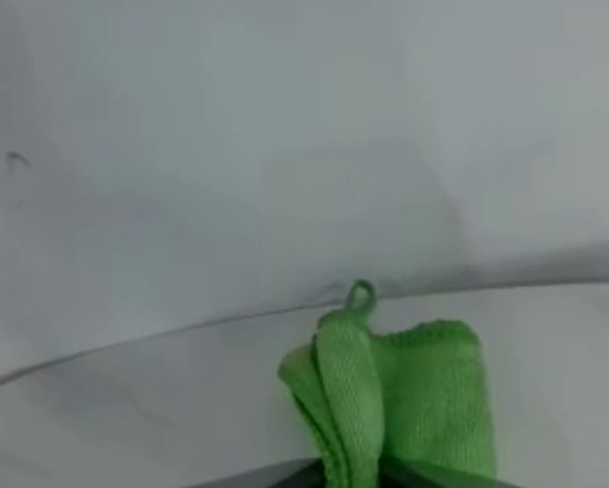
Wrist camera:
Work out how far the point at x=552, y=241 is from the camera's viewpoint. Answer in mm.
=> 155 mm
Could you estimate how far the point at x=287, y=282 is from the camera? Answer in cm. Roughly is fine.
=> 17 cm
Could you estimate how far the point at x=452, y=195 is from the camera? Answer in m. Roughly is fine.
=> 0.15 m
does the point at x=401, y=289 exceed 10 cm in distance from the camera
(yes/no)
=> yes
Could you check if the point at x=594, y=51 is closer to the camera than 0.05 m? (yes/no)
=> no
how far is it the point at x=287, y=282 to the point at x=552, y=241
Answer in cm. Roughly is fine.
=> 14 cm
